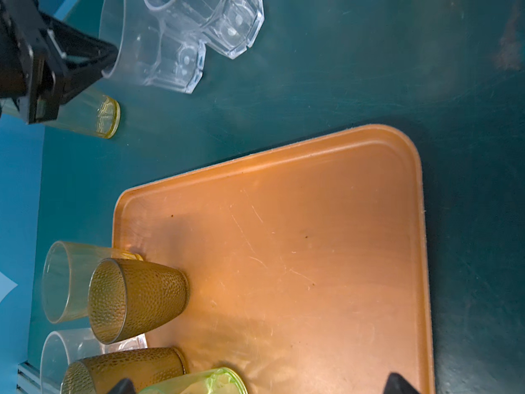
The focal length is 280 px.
### In a list sorted by decreasing x-coordinate, would an object exactly at the image centre come after or before the tall amber tumbler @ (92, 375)?
[A] after [B] before
[B] before

### If the tall amber tumbler were dragged vertically to the bottom of the photo, would the bottom-right quarter contain it?
[A] yes [B] no
[B] no

